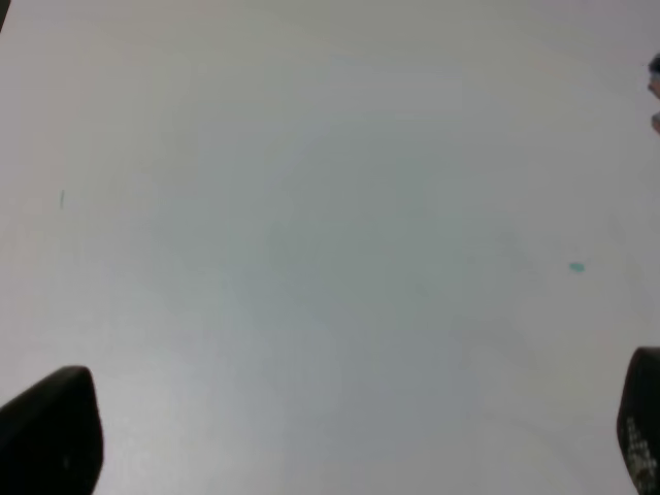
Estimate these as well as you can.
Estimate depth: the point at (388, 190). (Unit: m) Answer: approx. 0.436 metres
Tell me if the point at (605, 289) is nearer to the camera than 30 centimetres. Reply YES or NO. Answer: NO
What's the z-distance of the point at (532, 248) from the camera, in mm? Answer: approx. 410 millimetres
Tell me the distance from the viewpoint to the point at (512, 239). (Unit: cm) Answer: approx. 41.3 centimetres
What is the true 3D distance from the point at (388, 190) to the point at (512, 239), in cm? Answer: approx. 9.0 centimetres
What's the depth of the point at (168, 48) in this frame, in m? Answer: approx. 0.516 metres
